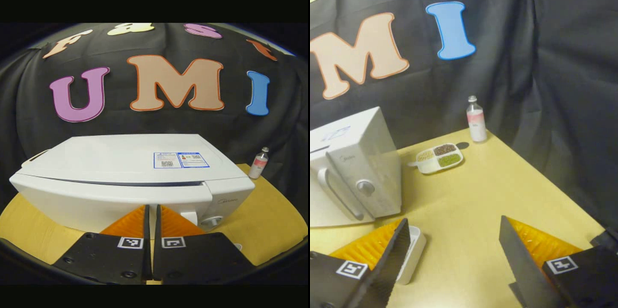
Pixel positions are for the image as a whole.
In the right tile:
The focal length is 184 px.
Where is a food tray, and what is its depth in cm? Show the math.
Location: (439, 158)
Edge pixels: (415, 165), (461, 152)
Apparent size = sqrt((461 - 415)^2 + (165 - 152)^2) = 48 px
Physical size: about 16.8 cm
Distance from the camera = focal length * physical size / apparent size = 184 * 16.8 / 48 = 64.4 cm
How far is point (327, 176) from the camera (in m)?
0.310
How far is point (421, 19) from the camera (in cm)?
54.0
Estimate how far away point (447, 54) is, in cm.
64.9
